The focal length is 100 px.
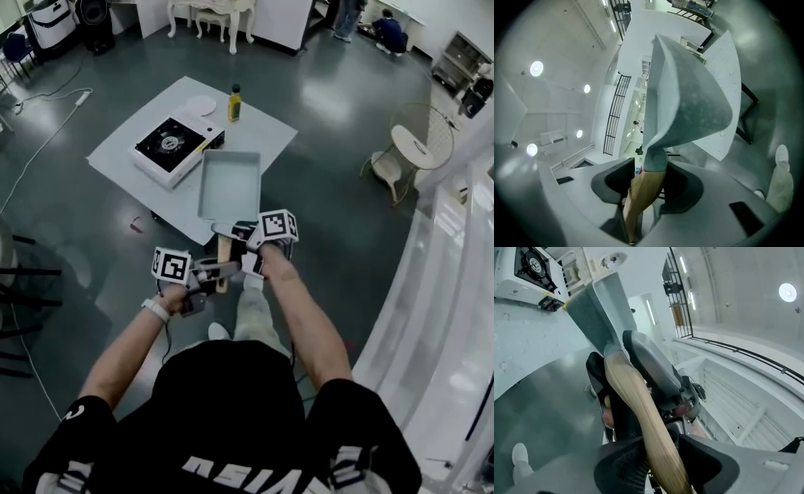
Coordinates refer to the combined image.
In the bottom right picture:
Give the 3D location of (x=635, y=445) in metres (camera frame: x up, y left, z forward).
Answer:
(-0.065, 0.014, 0.073)

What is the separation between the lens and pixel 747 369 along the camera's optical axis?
3.333ft

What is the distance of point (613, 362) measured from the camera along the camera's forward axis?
0.12 metres

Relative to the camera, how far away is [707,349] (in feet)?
6.51

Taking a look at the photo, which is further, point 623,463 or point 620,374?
point 620,374

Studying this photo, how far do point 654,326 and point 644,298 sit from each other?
117.5 cm

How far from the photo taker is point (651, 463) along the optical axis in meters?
0.07

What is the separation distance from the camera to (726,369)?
132.6cm

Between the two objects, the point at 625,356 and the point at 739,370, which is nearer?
the point at 625,356

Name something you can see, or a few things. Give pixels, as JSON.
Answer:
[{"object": "stove", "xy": [524, 264]}]

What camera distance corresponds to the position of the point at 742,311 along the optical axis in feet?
7.03

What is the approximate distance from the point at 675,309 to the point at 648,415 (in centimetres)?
427.1

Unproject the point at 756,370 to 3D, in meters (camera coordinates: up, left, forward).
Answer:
(0.062, -1.447, 0.884)

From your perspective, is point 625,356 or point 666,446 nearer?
point 666,446

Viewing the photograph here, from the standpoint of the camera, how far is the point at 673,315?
358.8 centimetres

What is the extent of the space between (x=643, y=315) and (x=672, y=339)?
1550 mm

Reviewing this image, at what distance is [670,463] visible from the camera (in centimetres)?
6.5

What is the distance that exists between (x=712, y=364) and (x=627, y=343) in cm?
201.1
